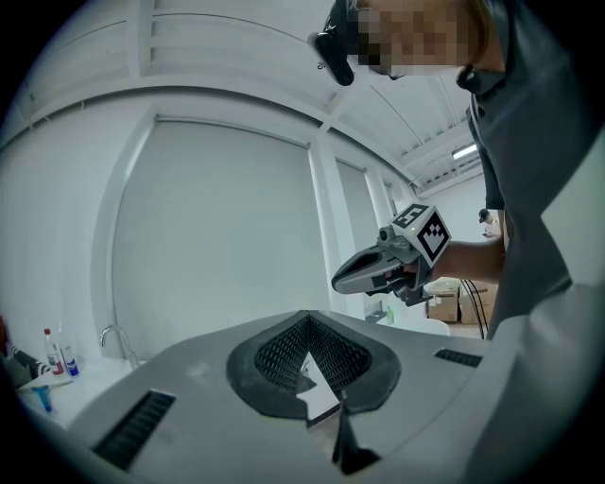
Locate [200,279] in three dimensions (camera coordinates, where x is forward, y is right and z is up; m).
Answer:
(0.743, -0.624, -0.237)

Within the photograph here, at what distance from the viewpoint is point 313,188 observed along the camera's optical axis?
1.342 meters

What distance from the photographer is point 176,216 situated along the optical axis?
28.85 inches

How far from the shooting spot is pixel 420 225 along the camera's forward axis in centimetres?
16.2

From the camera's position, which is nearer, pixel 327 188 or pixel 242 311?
pixel 242 311

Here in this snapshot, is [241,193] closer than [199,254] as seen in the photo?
No

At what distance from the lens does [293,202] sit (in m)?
1.193

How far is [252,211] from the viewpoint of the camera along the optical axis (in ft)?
3.283

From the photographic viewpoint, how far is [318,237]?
1.239 m

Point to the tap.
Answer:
(123, 337)

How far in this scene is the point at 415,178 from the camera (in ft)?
7.852

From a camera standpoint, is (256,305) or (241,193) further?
(241,193)

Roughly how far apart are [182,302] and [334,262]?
1.101m

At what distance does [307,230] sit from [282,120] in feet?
3.629

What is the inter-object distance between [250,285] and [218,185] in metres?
0.741

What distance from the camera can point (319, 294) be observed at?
1120mm

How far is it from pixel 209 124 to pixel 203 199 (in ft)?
2.634

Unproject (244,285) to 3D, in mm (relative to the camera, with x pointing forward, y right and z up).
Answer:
(864, -384, -296)
